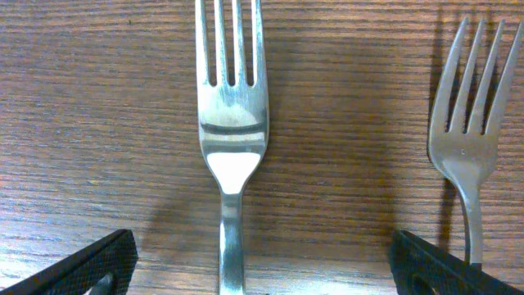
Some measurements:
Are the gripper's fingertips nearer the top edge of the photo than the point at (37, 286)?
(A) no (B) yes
(B) yes
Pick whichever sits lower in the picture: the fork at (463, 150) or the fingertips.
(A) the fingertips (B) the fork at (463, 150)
(A) the fingertips
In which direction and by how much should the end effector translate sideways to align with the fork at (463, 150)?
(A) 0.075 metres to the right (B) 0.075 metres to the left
(A) 0.075 metres to the right
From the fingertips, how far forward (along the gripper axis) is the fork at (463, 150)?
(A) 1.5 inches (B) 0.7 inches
(B) 0.7 inches
